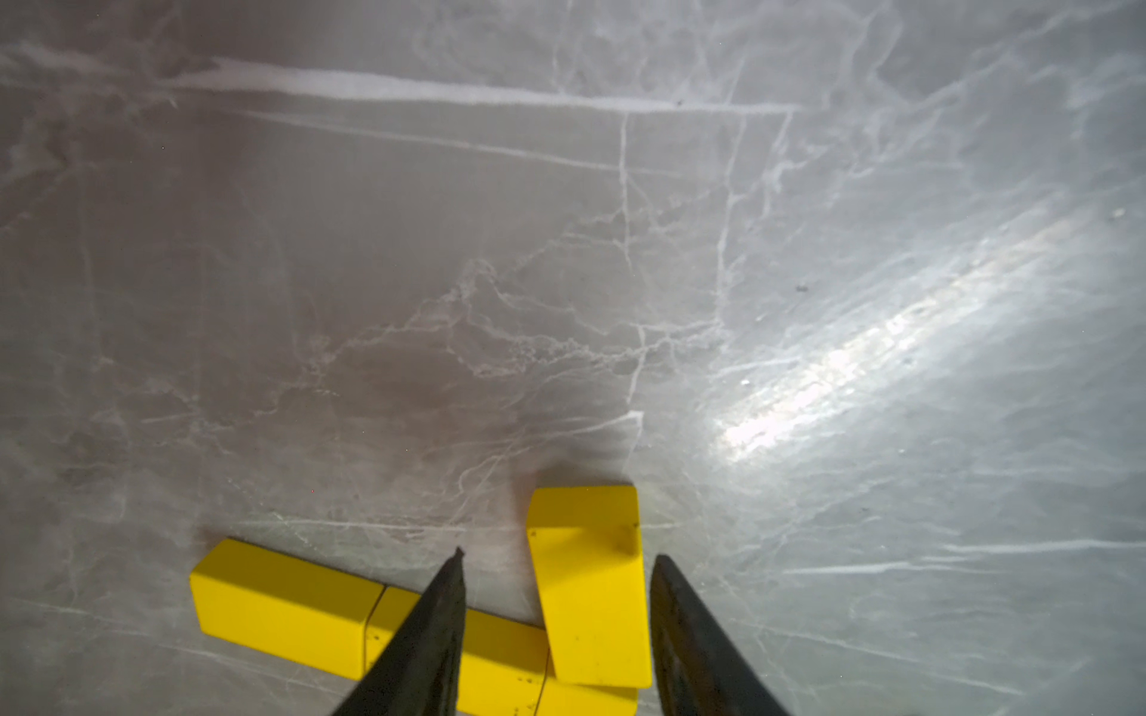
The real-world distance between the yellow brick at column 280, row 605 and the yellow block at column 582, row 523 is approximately 0.106 m.
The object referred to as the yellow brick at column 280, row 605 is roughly 0.060 m long.
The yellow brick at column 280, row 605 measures 0.034 m across.
